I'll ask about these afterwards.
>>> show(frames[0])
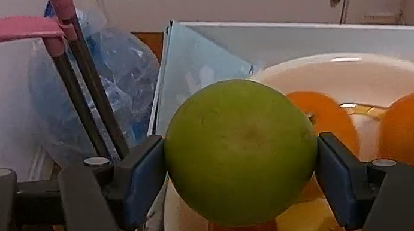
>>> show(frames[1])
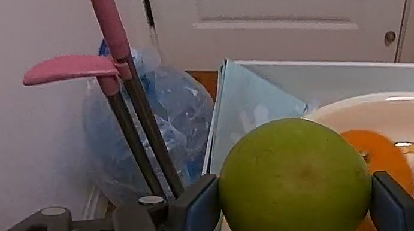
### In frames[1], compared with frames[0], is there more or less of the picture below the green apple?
Less.

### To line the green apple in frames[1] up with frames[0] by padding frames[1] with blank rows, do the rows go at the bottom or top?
Bottom.

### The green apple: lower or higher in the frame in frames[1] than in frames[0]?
Lower.

